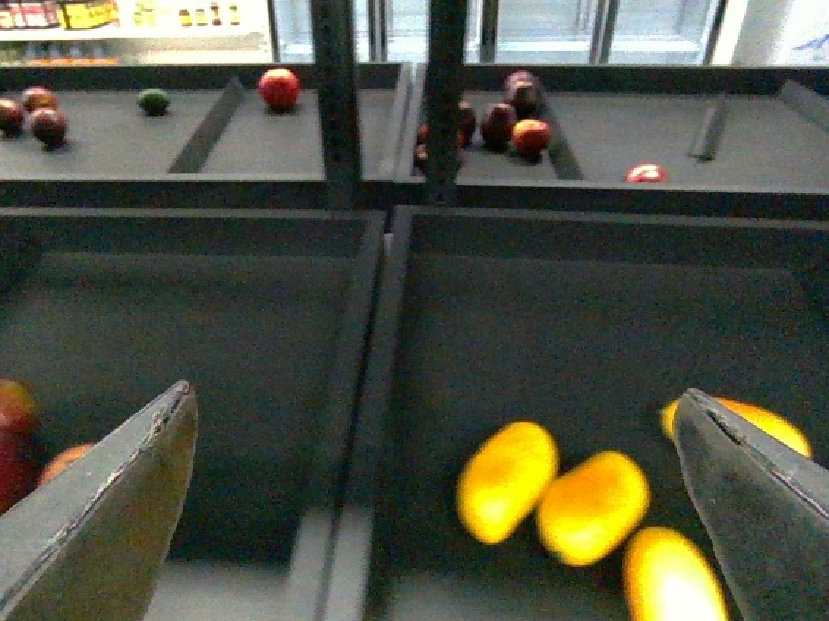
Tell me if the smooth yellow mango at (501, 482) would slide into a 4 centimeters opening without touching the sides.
No.
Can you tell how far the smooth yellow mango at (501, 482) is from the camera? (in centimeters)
Roughly 47.6 centimeters.
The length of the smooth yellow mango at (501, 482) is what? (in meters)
close to 0.110 meters
